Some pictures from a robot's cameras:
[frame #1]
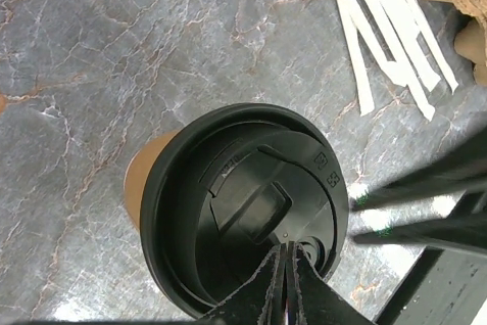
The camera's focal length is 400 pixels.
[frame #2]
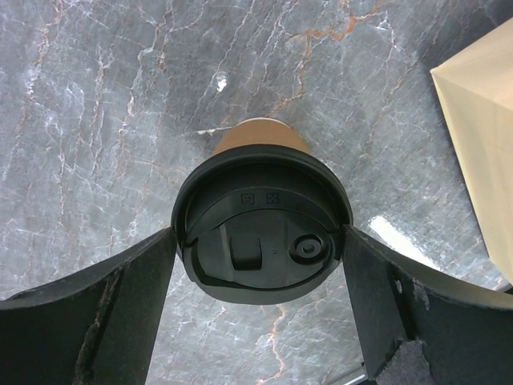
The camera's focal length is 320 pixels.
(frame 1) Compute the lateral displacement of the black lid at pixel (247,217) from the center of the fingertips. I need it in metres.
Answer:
For the black lid at pixel (247,217): 0.013 m left.
